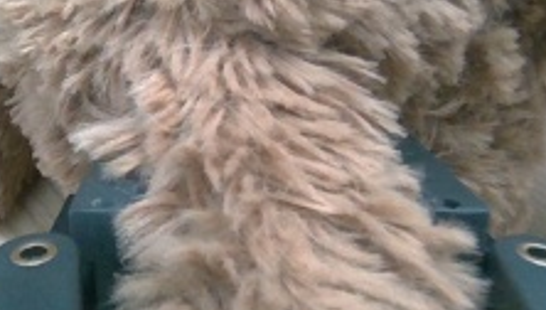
- the spot at 82,72 depth from viewpoint: 7.9 centimetres.
- distance from camera to the brown teddy bear at 279,84: 7.5 centimetres.
- the spot at 416,291 depth: 6.8 centimetres.
- distance from the brown teddy bear at 279,84 to the spot at 328,296: 2.9 centimetres.
- direct distance the spot at 370,217–the spot at 357,271: 0.7 centimetres.
- the spot at 173,102 range from camera: 7.3 centimetres.
- depth at the spot at 357,271: 6.6 centimetres.
- the spot at 367,232 camera depth: 6.9 centimetres.
